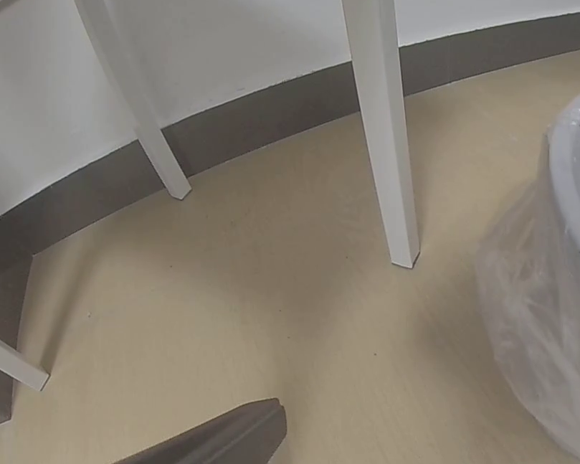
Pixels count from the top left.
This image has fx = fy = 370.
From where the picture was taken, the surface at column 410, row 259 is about 37.5 cm away.
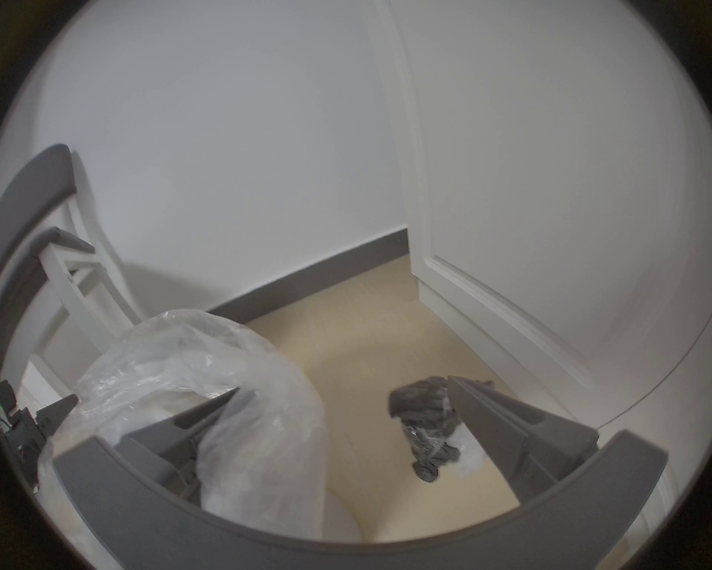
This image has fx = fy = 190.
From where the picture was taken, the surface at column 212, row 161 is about 31.1 cm away.
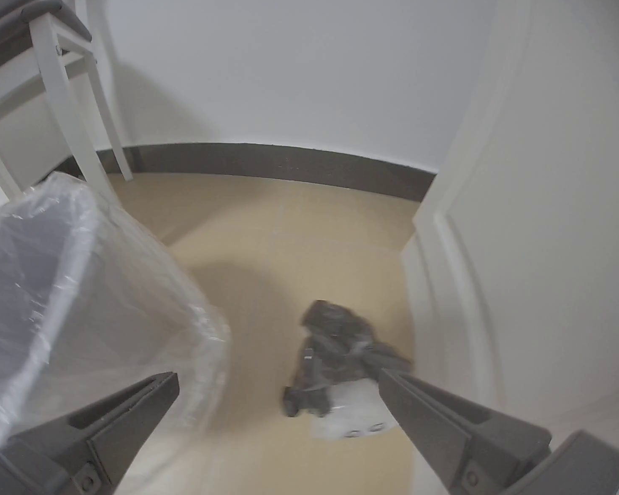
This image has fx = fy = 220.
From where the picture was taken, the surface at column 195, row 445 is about 17.8 cm away.
